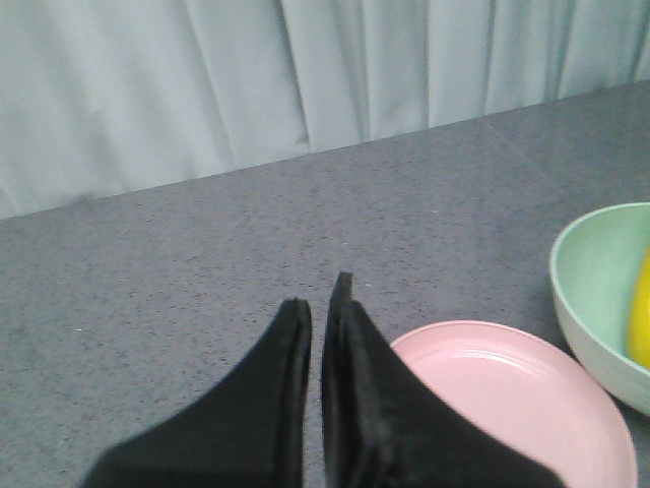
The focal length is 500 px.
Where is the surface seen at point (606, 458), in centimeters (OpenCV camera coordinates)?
(19.9, 16.8, 35.6)

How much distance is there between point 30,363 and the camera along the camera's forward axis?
0.506 meters

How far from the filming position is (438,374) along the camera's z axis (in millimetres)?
432

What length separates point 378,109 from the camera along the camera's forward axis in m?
0.743

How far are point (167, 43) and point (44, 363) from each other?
38.8 cm

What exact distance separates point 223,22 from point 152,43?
0.295 ft

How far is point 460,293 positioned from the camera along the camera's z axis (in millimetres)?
508

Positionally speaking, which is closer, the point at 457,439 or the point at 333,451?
the point at 457,439

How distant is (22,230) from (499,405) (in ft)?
2.104

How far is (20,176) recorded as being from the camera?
68.0cm

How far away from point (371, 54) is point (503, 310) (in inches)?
15.38

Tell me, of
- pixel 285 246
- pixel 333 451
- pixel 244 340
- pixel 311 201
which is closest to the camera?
pixel 333 451

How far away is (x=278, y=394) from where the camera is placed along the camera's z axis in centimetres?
7.6

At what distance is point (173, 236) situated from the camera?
2.109 ft

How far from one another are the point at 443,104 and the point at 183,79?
0.381 metres

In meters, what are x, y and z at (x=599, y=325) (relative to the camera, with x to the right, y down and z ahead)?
(0.238, 0.091, 0.437)

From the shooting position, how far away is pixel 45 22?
575 millimetres

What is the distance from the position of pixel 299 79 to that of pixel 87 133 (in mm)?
290

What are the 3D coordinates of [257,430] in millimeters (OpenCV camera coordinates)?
(-9, 27, 65)

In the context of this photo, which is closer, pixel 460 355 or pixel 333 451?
pixel 333 451

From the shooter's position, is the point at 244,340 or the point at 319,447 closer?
the point at 319,447

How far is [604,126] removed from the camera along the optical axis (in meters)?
0.722

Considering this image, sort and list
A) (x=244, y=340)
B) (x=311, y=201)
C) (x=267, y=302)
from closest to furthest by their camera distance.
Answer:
(x=244, y=340), (x=267, y=302), (x=311, y=201)
